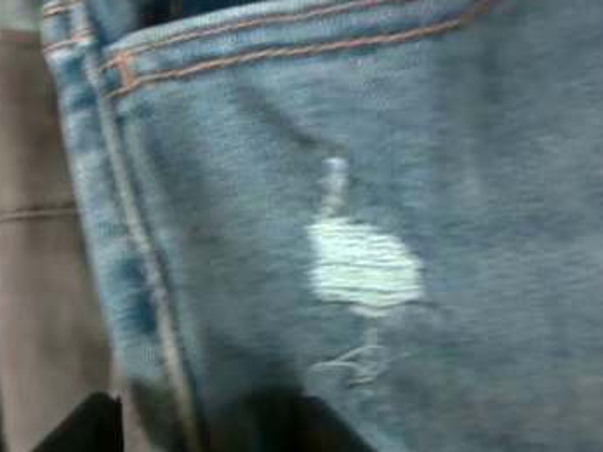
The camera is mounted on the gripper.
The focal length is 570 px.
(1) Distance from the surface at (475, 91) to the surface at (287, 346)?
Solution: 61 mm.
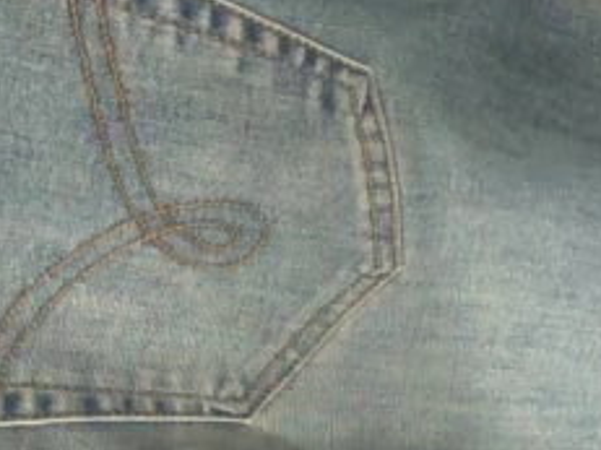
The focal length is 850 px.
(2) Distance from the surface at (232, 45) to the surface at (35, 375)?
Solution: 113 mm.
